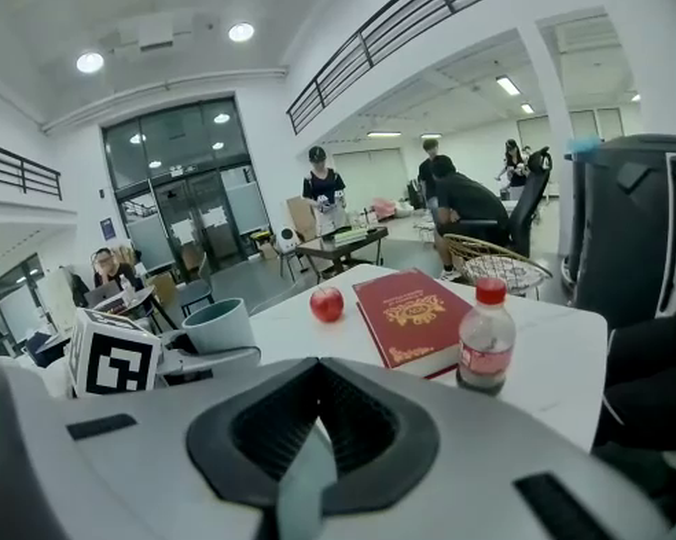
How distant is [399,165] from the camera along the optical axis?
6.777 metres

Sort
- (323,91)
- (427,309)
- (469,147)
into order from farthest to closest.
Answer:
(469,147)
(323,91)
(427,309)

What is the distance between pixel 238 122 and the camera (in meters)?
4.369

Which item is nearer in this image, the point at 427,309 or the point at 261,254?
the point at 427,309

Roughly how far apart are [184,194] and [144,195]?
992 millimetres

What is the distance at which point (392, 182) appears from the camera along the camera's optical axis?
6.769m

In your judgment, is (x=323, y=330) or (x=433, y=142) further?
(x=433, y=142)

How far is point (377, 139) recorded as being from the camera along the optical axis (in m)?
5.811

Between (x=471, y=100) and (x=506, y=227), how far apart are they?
3870 millimetres

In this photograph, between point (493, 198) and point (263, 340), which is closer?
point (263, 340)

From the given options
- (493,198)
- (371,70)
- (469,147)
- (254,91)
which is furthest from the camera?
(469,147)

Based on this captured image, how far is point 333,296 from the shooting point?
0.462 m

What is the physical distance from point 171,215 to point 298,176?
346.6 cm

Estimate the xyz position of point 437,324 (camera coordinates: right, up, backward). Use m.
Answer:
(0.155, -0.086, -0.307)

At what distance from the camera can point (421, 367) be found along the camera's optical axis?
0.270 metres

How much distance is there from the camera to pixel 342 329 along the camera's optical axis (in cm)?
45.0

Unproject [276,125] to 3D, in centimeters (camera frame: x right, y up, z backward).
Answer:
(-158.1, 387.3, -468.3)

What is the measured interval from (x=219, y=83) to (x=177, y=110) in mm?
1269

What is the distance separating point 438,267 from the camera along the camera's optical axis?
2524 millimetres

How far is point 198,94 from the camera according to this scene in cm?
339.6

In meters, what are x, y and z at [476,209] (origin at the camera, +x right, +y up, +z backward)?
(1.025, 0.432, -1.363)

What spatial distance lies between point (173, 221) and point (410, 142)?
7.352 m

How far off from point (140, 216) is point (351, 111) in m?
5.167
